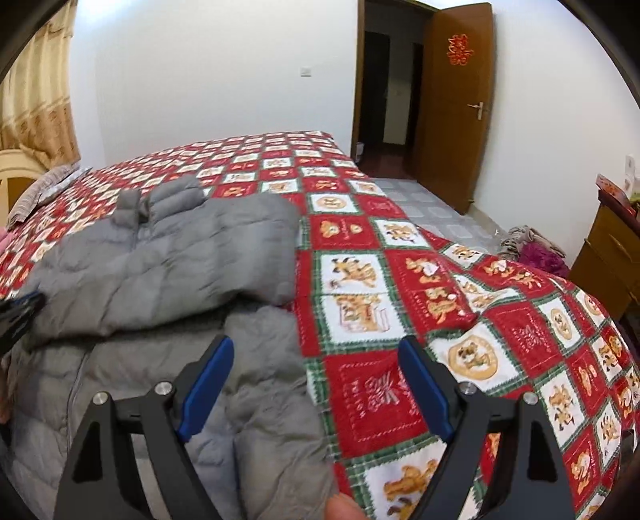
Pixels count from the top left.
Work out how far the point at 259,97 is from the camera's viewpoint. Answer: Maybe 1.67 metres.
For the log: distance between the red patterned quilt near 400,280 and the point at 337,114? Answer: About 2.14 metres, straight-line.
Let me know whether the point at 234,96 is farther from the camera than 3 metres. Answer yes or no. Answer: no
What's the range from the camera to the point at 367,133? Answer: Roughly 3.29 metres.
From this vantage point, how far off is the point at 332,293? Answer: Roughly 0.26 metres.
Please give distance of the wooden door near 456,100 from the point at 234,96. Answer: It comes to 1.93 metres.
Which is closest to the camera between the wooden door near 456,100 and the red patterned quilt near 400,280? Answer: The red patterned quilt is nearer the lens.
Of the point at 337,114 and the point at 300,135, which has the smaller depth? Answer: the point at 300,135
